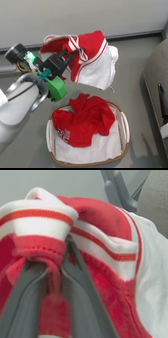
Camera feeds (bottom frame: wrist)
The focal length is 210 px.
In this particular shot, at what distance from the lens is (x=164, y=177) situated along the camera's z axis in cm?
48.9

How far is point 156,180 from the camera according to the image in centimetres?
50.6

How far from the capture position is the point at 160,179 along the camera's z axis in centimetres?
49.8

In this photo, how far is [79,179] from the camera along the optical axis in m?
0.664

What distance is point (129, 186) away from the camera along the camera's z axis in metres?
0.895

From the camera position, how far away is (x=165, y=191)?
0.477 m

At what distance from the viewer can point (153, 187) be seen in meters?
0.503

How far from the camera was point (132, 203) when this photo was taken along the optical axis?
0.869 metres
